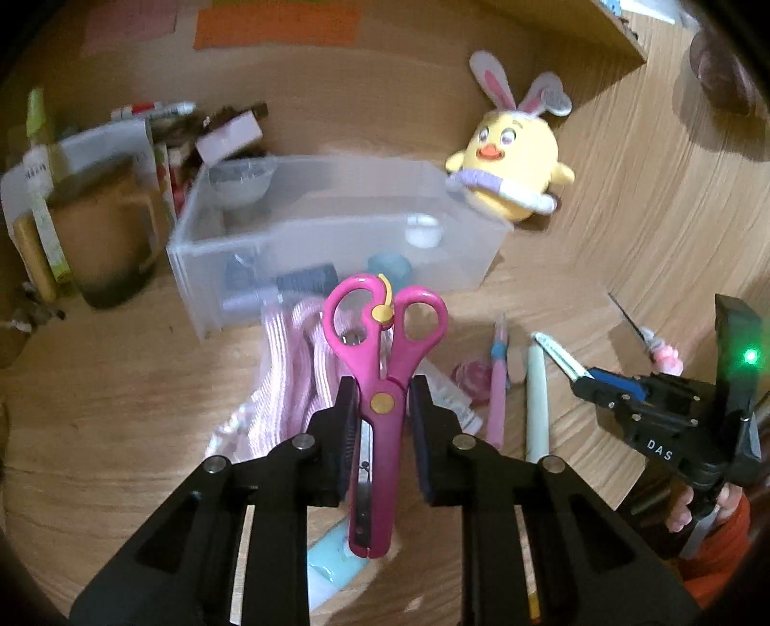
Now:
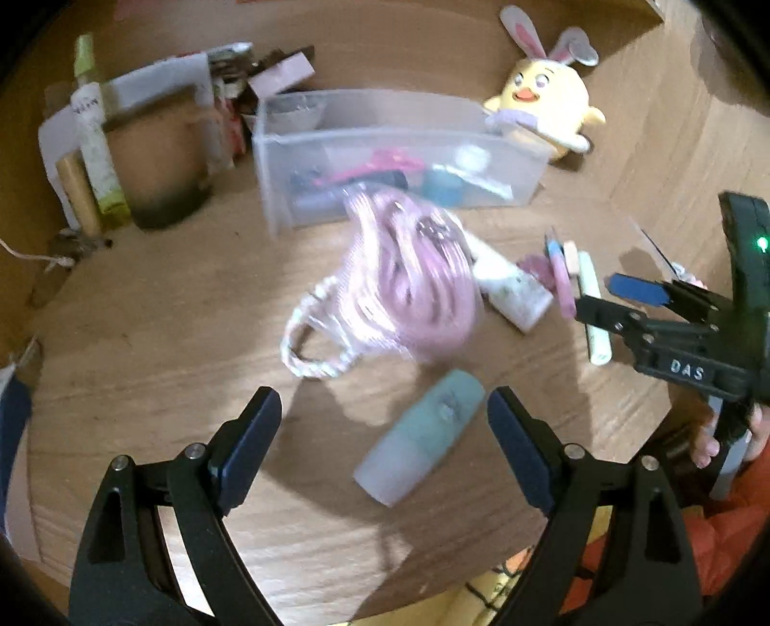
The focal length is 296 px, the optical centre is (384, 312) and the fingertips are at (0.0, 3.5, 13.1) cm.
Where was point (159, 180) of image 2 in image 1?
[100, 262]
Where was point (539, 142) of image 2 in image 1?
[501, 205]
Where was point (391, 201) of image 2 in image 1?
[313, 313]
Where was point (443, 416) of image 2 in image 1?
[346, 554]
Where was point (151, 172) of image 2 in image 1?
[92, 254]
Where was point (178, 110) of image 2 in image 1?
[112, 193]
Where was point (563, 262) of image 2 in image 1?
[505, 370]
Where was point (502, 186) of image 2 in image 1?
[454, 267]
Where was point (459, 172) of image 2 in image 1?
[409, 253]
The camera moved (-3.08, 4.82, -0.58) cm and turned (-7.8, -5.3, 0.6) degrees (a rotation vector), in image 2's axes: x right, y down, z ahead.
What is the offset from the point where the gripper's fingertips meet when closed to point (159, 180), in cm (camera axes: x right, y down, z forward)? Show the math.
Match in image 1: (100, 262)
Lens distortion: too large to triangulate
Depth: about 16.6 cm
Right of the camera: about -17.9 cm
Down from the camera: about -10.4 cm
Offset = (right, down, depth) - fingertips = (-17.9, -10.4, 16.6) - (0.0, 3.5, 13.1) = (-17.9, -13.9, 3.5) cm
Between the fingers? no
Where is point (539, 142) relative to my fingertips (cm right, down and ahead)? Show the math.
Match in image 1: (501, 205)
Lens distortion: too large to triangulate
Depth: about 22.6 cm
Right of the camera: about 15.1 cm
Down from the camera: about -16.7 cm
Offset = (right, down, depth) - fingertips = (15.1, -16.7, 22.6) - (0.0, 3.5, 13.1) = (15.1, -20.2, 9.5) cm
Between the fingers? no
